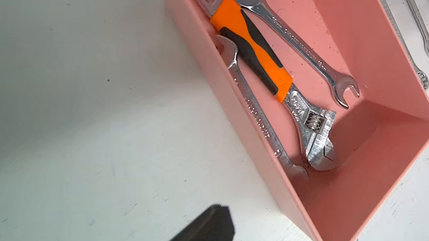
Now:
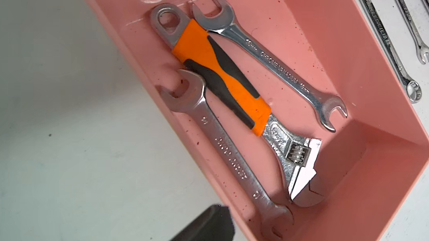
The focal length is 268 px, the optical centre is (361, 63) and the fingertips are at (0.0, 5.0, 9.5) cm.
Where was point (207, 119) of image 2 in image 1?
[237, 81]
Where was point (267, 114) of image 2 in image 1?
[289, 83]
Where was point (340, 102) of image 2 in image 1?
[353, 82]
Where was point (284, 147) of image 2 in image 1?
[303, 114]
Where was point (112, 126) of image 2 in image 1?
[159, 79]
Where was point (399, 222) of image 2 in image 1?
[405, 201]
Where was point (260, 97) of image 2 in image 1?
[283, 67]
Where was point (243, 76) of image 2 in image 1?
[269, 48]
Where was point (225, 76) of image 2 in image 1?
[254, 45]
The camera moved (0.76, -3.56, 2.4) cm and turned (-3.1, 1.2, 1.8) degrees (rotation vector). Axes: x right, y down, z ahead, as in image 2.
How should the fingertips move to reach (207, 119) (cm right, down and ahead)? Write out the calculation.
In image 1: (237, 81)
Lens distortion: small
Corrected for the turn = (237, 81) rotated by (3.1, -1.2, -1.8) degrees = (231, 71)
Parallax in y = 71 − 119 = -48 px
Pixels from centre = 71 − 63 = 8 px
Depth = (focal length × move down − pixels from centre × move ahead) / parallax = (268 × (-3.56) − 8 × 2.4) / (-48) = (-954.08 − 19.2) / (-48) = -973.28 / (-48) = 20.3 cm
Right of the camera ≈ -11.7 cm
Down from the camera ≈ 4.0 cm
Offset = (right, down, depth) − fingertips = (-11.7, 4.0, 20.3) − (0.0, 5.0, 9.5) = (-11.7, -1.0, 10.8) cm
Is that point where the fingertips would close? no
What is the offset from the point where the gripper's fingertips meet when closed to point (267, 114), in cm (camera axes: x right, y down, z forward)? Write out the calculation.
In image 1: (289, 83)
Lens distortion: small
Corrected for the turn = (289, 83) rotated by (3.1, -1.2, -1.8) degrees = (284, 71)
Parallax in y = 71 − 114 = -43 px
Pixels from centre = 71 − 63 = 8 px
Depth = (focal length × move down − pixels from centre × move ahead) / parallax = (268 × (-3.56) − 8 × 2.4) / (-43) = (-954.08 − 19.2) / (-43) = -973.28 / (-43) = 22.6 cm
Right of the camera ≈ -7.9 cm
Down from the camera ≈ 4.0 cm
Offset = (right, down, depth) − fingertips = (-7.9, 4.0, 22.6) − (0.0, 5.0, 9.5) = (-7.9, -1.0, 13.1) cm
Is that point where the fingertips would close? no
